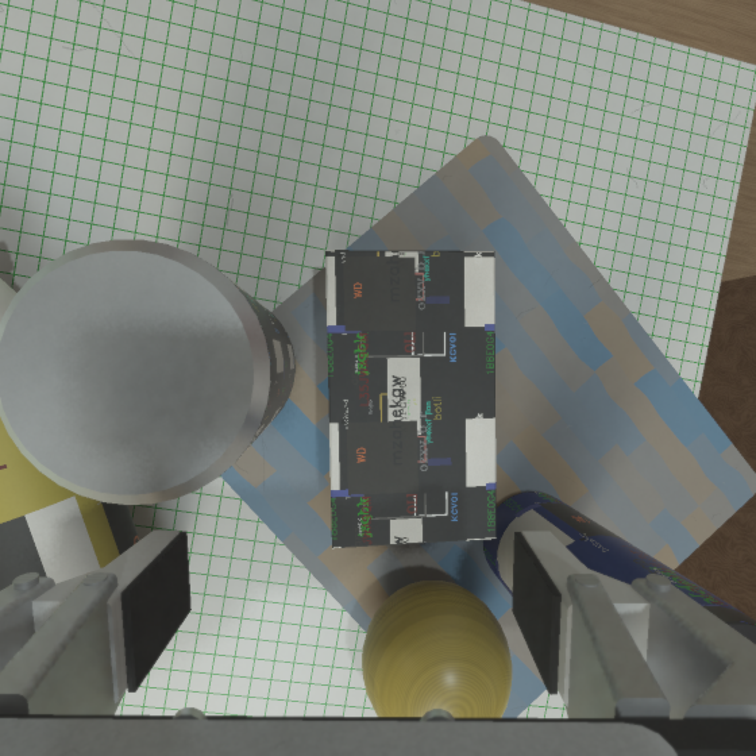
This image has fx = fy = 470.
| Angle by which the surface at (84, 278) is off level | 0° |
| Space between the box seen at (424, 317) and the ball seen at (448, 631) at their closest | 2 cm |
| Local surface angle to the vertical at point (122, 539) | 9° |
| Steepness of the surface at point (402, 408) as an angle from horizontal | 0° |
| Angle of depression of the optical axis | 83° |
